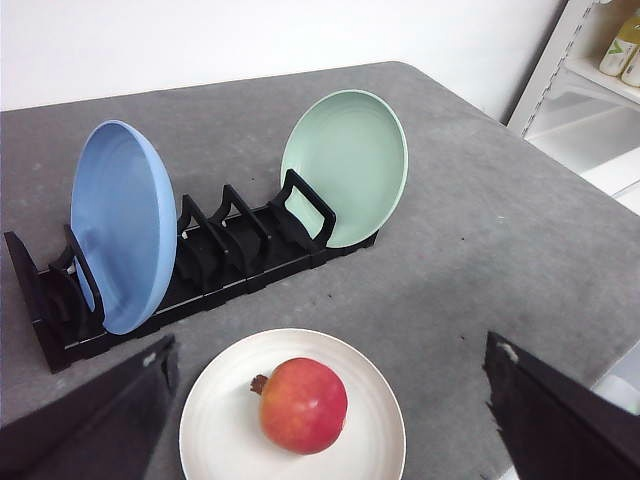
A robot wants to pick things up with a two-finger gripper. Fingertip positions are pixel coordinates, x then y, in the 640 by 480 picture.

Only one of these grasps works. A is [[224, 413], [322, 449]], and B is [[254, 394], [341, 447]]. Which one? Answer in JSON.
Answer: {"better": "B", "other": "slips"}

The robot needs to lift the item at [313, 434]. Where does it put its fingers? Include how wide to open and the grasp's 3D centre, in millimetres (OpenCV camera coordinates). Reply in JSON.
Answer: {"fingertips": [[257, 390], [350, 424]], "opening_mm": 90, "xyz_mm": [-27, 153, 415]}

